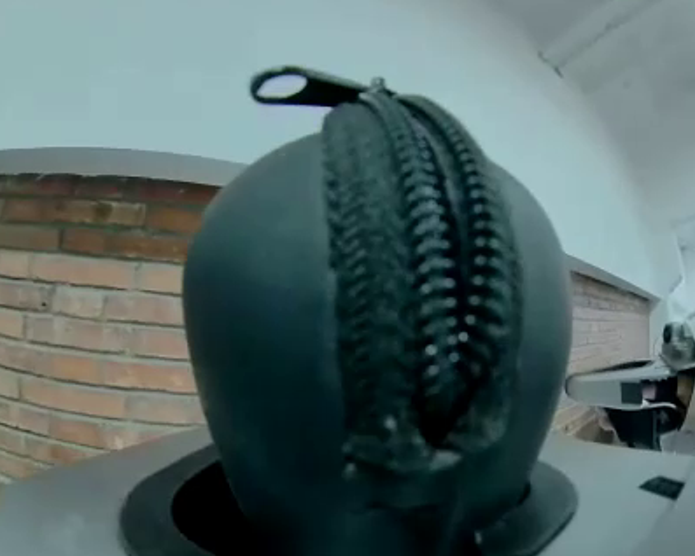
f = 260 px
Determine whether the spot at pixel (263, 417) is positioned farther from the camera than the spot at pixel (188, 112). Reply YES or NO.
NO
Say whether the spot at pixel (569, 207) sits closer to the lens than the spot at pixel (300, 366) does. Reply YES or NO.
NO
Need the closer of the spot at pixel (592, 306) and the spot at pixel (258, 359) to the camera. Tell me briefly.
The spot at pixel (258, 359) is in front.
